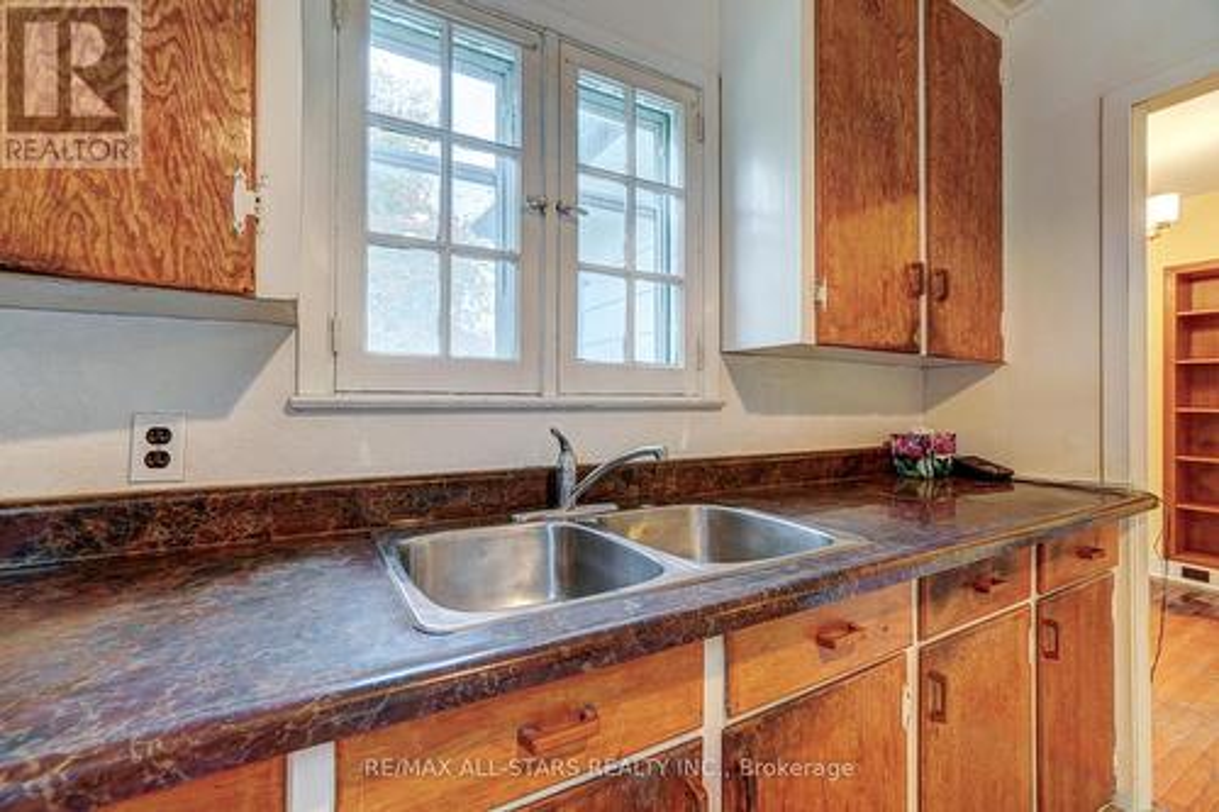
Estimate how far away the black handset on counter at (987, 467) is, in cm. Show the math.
Edges: (952, 463), (1013, 477)
Real size: about 19.5 cm
Size in pixels = sqrt((1013 - 952)^2 + (477 - 463)^2) = 63 px
Focal length: about 590 px
Distance from the camera = focal length * real size / size in pixels = 590 * 19.5 / 63 = 182.6 cm
